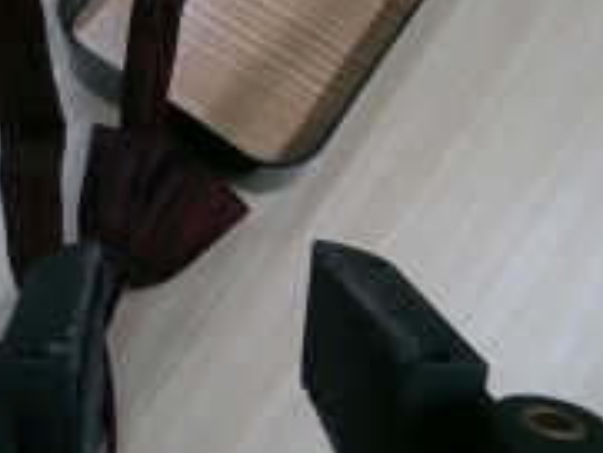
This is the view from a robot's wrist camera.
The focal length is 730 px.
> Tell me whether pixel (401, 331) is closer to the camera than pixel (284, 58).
Yep
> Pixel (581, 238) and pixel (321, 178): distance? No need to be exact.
93mm
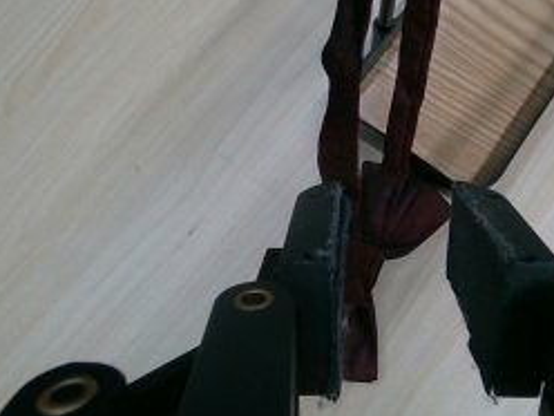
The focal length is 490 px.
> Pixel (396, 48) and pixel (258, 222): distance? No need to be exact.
134mm
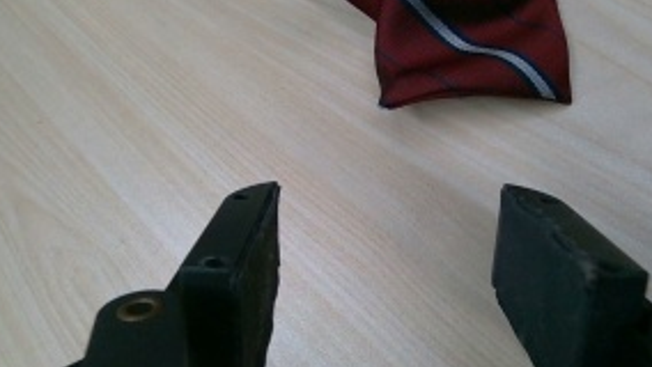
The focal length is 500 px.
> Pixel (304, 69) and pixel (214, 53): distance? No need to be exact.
44mm
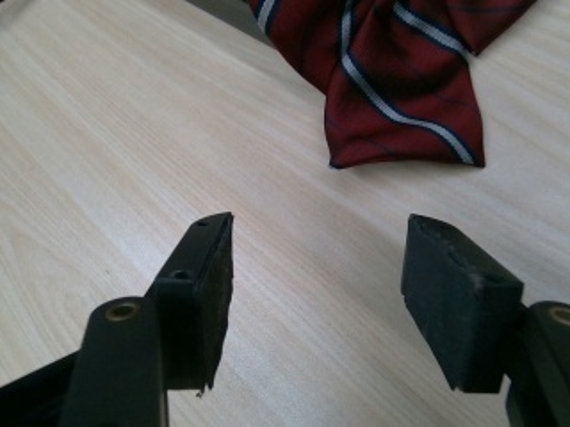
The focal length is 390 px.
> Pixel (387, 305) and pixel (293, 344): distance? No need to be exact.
40mm
